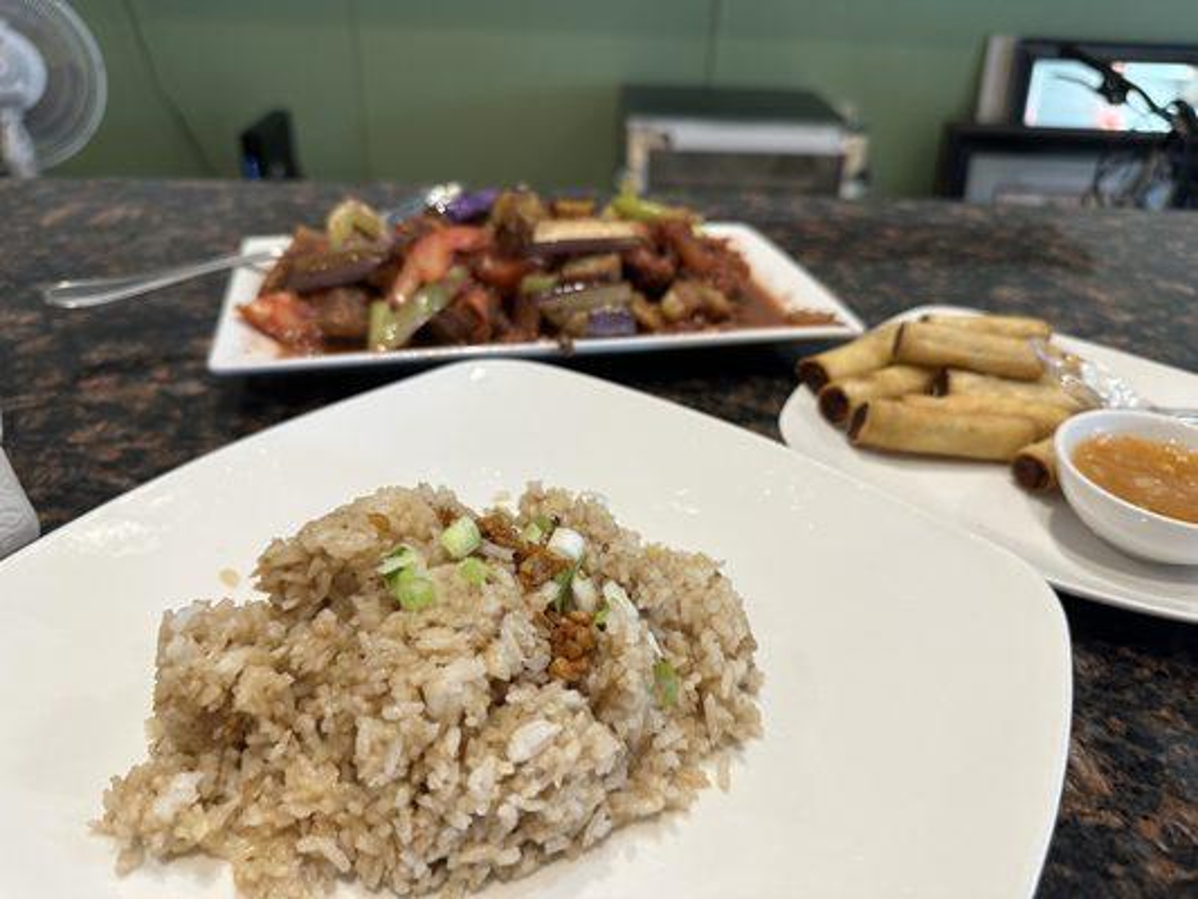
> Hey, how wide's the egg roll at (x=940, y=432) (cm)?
~2 centimeters
